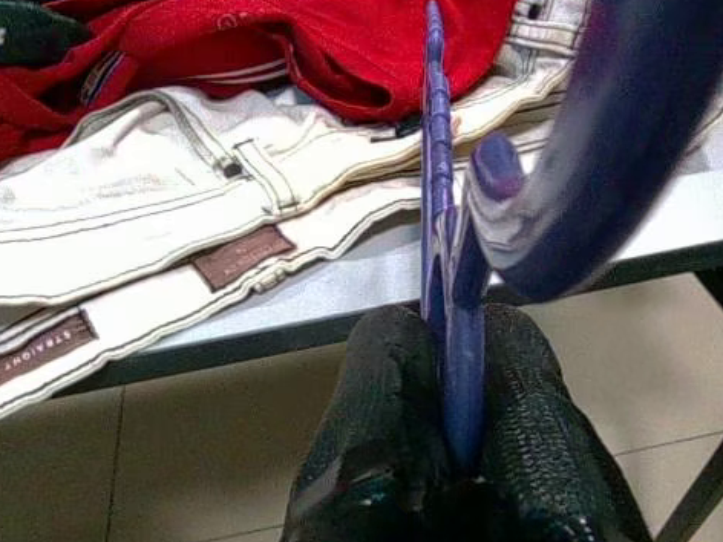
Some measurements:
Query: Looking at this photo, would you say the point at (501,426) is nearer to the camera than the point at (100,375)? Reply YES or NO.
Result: YES
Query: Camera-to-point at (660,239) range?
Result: ~26.5 centimetres
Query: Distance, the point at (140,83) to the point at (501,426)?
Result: ~28.7 centimetres
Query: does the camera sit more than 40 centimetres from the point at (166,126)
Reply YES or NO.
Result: NO
